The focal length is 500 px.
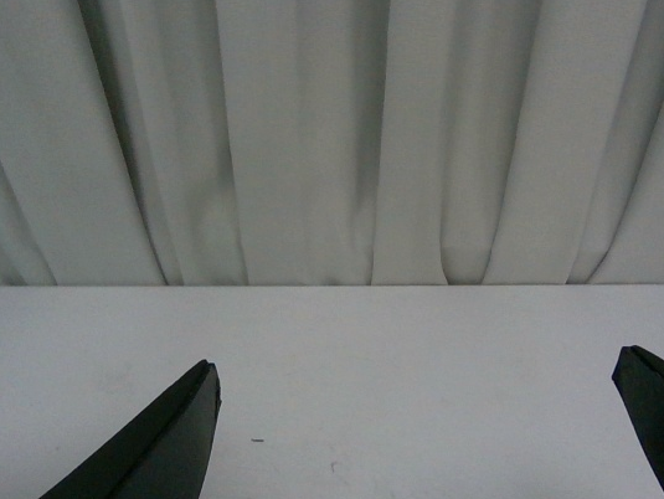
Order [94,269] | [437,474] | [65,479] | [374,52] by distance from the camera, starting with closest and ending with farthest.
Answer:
[65,479], [437,474], [374,52], [94,269]

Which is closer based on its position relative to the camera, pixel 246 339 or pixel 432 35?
pixel 432 35

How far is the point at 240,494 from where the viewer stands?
1.170 feet

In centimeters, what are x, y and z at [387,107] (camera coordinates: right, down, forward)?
(4.9, -12.5, 43.2)

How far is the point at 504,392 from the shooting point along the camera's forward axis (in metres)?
0.430

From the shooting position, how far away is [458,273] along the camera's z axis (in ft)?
1.837

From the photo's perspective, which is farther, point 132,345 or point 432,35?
point 132,345

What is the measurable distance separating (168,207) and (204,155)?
0.225 ft

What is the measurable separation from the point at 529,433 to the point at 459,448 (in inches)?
2.39

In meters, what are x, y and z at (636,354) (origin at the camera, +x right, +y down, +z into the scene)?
(0.058, 0.020, 0.091)

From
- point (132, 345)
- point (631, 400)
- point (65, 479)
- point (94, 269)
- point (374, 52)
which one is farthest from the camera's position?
point (94, 269)

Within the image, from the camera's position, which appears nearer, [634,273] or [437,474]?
[437,474]

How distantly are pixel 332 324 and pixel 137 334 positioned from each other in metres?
0.199

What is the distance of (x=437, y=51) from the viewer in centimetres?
40.6

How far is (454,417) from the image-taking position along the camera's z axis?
1.339 ft

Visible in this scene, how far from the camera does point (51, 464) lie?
15.21 inches

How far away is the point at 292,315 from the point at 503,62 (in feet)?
1.055

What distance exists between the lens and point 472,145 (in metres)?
0.466

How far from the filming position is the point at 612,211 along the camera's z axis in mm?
501

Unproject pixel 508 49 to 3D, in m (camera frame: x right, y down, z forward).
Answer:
(0.152, -0.174, 0.419)

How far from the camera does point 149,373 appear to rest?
46.6cm

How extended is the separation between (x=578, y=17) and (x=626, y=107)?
109 mm

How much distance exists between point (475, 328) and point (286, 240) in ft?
0.719
